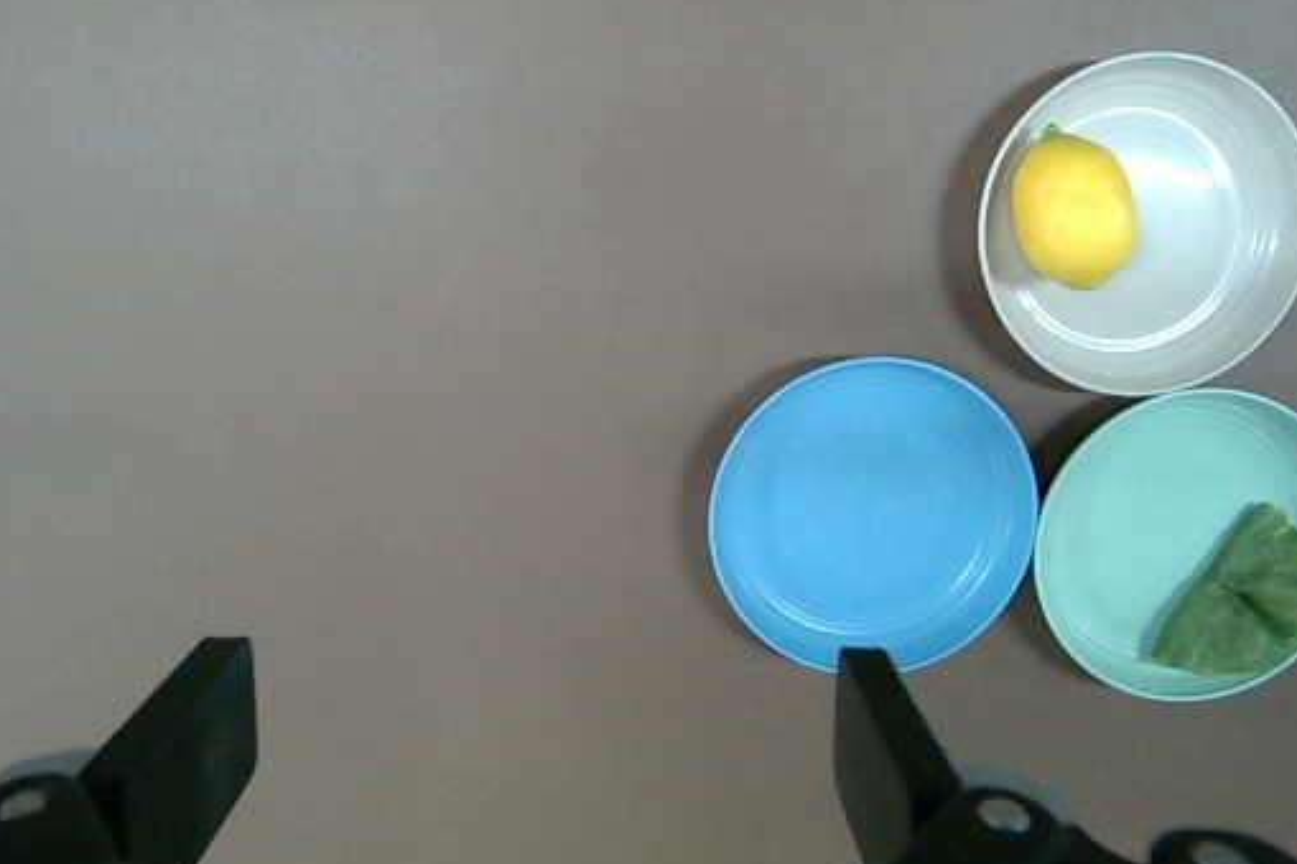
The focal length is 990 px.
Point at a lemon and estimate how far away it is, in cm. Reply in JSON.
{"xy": [1074, 210], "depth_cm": 52.4}
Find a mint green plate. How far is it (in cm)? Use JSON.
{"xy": [1142, 503], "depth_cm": 60.6}
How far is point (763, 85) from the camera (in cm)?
57.8
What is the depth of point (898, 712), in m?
0.13
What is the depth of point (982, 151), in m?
0.58
